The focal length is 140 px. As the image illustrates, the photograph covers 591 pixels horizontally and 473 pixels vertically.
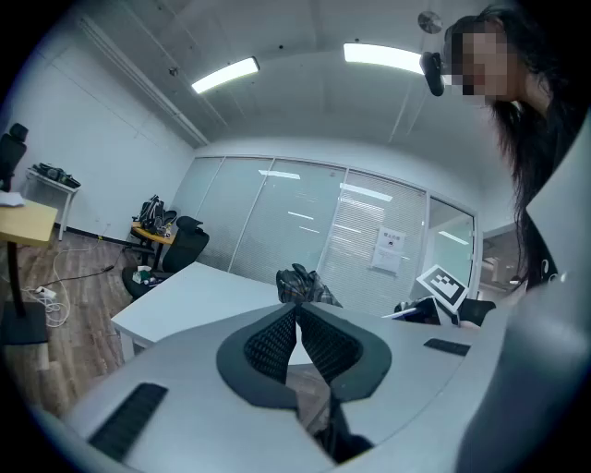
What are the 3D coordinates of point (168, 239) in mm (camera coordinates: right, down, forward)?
(-1512, 45, 1308)

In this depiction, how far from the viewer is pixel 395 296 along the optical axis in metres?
1.250

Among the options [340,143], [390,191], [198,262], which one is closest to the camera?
[198,262]

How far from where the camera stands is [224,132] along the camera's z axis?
2.422m

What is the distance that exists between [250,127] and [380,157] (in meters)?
2.420

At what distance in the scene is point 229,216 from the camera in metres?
1.889

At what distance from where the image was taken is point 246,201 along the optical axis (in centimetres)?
188.5

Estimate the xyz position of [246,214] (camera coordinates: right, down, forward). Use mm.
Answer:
(-692, -290, 1835)

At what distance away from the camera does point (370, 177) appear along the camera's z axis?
62.74 inches

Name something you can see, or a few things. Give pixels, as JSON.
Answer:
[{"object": "umbrella", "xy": [301, 285]}]

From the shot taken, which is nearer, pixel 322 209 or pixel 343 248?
pixel 343 248

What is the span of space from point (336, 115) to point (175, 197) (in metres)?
3.442

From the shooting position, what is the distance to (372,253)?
4.605 feet

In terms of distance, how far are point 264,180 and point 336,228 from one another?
47.71 inches

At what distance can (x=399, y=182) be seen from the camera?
58.82 inches

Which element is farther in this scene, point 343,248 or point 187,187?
point 187,187

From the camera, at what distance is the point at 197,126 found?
2.215 m

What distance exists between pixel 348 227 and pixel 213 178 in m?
2.329
